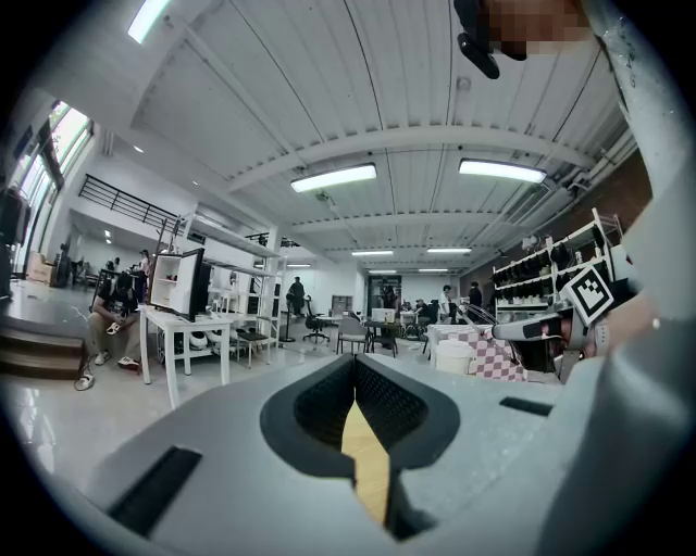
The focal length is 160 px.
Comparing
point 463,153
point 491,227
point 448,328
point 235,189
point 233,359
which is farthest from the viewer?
point 491,227

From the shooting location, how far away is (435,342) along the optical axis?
1467 mm

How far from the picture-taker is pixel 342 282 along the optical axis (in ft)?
16.11

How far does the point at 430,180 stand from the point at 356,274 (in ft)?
10.39

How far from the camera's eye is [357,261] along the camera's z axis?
4.89 metres

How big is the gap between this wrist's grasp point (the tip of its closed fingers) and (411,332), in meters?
4.96

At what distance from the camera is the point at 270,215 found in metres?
3.30

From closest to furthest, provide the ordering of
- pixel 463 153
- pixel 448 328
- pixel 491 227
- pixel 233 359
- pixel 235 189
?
pixel 448 328
pixel 463 153
pixel 233 359
pixel 235 189
pixel 491 227

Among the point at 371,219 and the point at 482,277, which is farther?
the point at 482,277

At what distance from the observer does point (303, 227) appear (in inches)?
153.28

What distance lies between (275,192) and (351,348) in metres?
3.30

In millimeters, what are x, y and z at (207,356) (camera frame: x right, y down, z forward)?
(-2069, 1177, 1776)

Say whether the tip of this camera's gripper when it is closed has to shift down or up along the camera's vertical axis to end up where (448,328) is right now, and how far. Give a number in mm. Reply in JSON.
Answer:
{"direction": "down", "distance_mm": 462}

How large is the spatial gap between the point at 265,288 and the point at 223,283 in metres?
3.18

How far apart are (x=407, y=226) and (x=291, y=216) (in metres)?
2.73

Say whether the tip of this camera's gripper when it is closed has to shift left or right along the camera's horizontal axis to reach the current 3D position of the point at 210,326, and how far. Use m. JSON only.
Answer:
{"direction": "left", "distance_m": 1.066}

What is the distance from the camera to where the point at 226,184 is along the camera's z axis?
2.24 meters

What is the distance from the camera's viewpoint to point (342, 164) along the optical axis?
2.08 meters

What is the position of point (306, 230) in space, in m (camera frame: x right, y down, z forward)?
(-1.101, -1.104, 3.894)

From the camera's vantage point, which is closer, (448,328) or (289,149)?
(448,328)

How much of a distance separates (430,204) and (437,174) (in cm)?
82.5

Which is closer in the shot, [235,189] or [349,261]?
[235,189]

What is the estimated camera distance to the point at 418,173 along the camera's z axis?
2098 millimetres

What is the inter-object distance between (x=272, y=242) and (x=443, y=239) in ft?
14.54

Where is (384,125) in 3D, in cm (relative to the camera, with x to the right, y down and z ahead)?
(36.7, -164.9, 141.0)

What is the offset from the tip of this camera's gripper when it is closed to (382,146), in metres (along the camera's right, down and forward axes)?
(0.341, -1.500, 1.428)

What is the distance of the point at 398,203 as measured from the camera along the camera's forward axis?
2.92 metres
